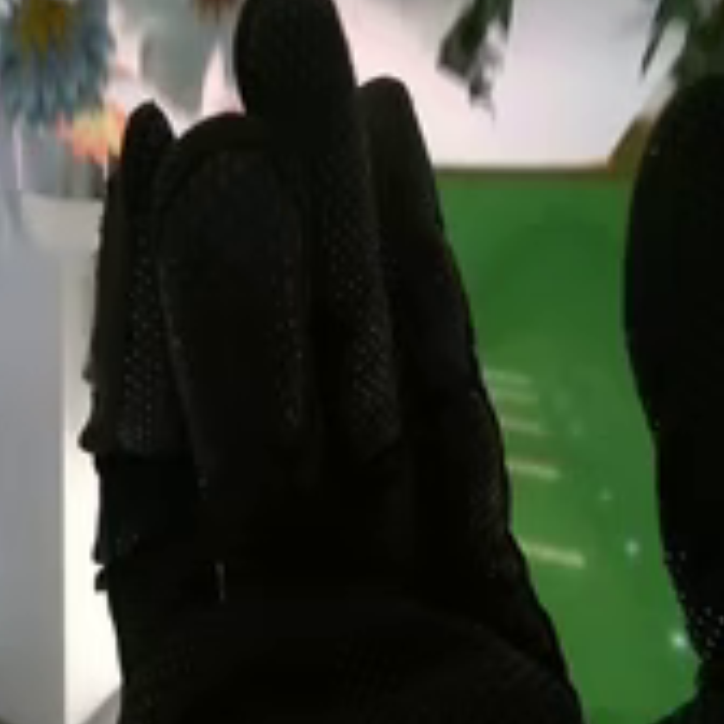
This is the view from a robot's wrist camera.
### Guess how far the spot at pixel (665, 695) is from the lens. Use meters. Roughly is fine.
1.18

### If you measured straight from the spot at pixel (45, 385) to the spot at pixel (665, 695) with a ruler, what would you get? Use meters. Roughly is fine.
3.11

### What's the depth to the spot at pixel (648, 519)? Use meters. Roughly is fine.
1.18

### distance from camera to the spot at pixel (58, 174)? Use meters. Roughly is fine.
2.66

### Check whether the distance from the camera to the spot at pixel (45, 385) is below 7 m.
yes

